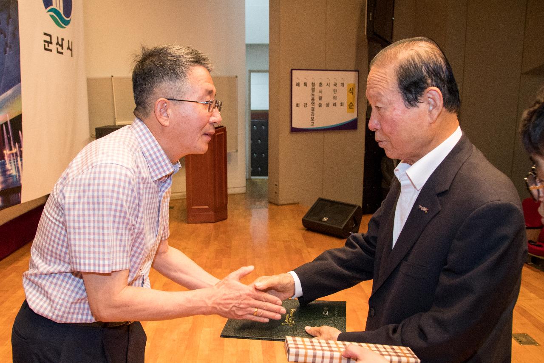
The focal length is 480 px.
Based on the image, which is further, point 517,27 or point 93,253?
point 517,27

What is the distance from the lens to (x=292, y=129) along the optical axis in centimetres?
707

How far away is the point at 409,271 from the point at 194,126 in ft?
2.71

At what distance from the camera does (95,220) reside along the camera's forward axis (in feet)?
4.07

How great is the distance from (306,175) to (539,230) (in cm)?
339

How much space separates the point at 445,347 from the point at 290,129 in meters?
5.99

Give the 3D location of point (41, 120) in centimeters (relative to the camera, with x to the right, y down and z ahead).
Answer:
(-215, -57, 445)

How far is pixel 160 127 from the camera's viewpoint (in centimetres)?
154

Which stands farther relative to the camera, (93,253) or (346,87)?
(346,87)

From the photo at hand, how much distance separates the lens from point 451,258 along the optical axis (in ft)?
3.97

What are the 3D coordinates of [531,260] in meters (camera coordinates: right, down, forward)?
(2.51, 0.77, 4.62)

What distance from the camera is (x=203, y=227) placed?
5.72m

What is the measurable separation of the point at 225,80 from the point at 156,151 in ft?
20.2

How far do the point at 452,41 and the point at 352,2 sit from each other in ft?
5.12

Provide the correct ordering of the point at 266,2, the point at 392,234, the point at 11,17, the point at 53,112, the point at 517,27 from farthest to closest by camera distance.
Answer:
the point at 266,2 → the point at 517,27 → the point at 53,112 → the point at 11,17 → the point at 392,234

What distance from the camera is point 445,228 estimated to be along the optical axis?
1.26 metres

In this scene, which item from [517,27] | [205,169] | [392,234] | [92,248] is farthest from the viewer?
[517,27]

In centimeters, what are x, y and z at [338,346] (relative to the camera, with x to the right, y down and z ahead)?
(17, 41, 118)

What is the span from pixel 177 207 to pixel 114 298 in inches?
218

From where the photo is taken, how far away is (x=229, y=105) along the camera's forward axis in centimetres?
752

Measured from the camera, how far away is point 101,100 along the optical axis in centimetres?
672

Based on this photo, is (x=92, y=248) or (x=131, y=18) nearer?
(x=92, y=248)

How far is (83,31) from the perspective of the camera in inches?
228
